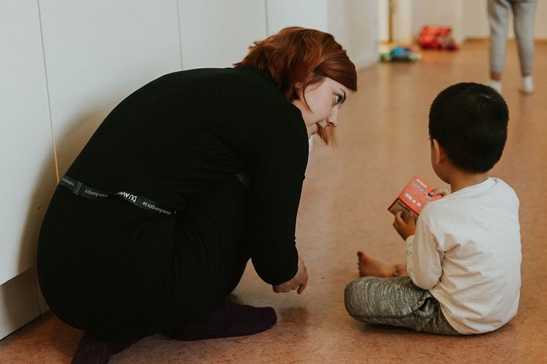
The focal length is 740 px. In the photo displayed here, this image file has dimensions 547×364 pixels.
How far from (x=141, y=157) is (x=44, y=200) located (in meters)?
0.32

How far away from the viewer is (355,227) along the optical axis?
210cm

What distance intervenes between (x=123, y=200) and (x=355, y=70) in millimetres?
525

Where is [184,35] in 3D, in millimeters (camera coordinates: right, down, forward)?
(-238, -391, 1977)

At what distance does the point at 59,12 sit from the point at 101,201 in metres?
0.43

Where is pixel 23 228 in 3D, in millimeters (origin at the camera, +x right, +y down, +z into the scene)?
(-493, 91, 1457)

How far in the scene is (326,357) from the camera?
55.9 inches

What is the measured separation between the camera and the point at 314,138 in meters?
3.12

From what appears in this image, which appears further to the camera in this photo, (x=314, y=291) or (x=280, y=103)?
(x=314, y=291)

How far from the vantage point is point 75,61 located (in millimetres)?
1551

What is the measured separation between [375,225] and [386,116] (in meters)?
1.49

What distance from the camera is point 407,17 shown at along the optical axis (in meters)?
5.98

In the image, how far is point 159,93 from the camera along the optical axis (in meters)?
1.37

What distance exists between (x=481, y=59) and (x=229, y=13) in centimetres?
334

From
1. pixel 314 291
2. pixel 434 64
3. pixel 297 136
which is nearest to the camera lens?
pixel 297 136

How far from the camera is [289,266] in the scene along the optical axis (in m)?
1.43

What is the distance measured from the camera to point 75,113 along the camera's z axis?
1575mm

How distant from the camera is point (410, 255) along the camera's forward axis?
149 centimetres

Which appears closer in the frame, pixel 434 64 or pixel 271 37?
pixel 271 37

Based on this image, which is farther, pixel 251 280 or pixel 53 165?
pixel 251 280

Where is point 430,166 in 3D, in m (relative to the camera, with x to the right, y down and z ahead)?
(0.56, -0.05, 2.63)

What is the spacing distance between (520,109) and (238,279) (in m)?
2.38

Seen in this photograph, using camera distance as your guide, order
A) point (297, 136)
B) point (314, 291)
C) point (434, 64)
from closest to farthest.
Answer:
1. point (297, 136)
2. point (314, 291)
3. point (434, 64)
